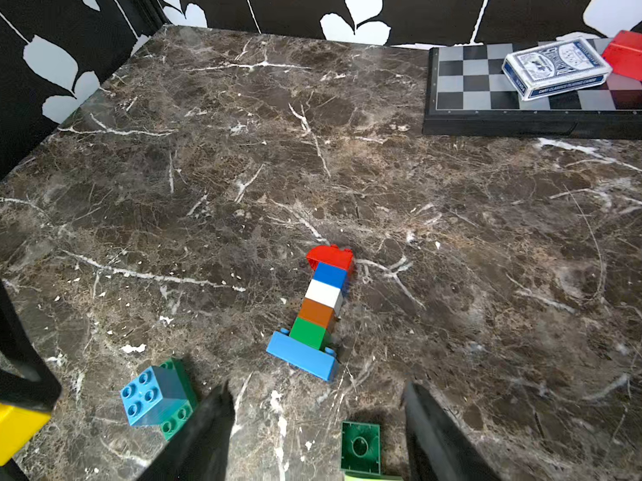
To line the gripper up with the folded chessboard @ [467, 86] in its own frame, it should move 8.0 in right and 3.0 in up.
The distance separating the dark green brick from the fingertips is 7.5 in.
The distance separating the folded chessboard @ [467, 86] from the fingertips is 16.9 in.
